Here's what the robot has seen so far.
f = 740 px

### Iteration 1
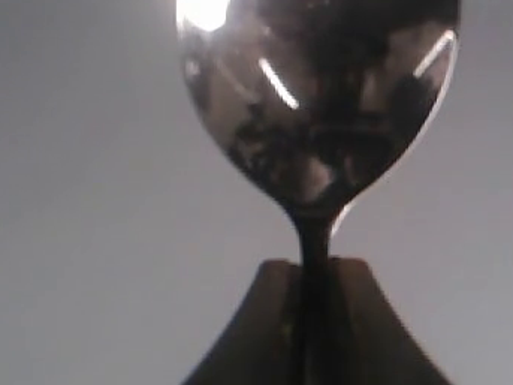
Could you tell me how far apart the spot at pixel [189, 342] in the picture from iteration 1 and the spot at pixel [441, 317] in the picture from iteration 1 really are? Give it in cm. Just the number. 21.7

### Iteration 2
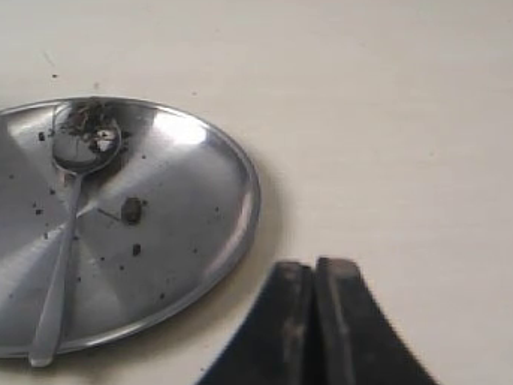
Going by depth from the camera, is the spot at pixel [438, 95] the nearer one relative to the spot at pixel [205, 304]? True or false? False.
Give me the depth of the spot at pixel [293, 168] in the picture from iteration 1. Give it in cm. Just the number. 11.5
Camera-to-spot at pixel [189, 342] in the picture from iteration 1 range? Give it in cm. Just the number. 65.8
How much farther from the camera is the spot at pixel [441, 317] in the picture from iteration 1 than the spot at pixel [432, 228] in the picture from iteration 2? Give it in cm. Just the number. 22.2
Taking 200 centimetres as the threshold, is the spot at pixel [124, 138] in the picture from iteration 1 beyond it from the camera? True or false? False.
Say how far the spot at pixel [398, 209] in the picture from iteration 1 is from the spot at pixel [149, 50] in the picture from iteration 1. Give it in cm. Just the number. 25.3
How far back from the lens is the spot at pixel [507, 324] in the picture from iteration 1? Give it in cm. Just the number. 63.2
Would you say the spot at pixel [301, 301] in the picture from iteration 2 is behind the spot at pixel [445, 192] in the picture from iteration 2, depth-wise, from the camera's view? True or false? False.
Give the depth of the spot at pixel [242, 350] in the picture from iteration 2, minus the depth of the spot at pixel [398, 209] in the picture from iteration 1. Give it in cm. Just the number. -53.5
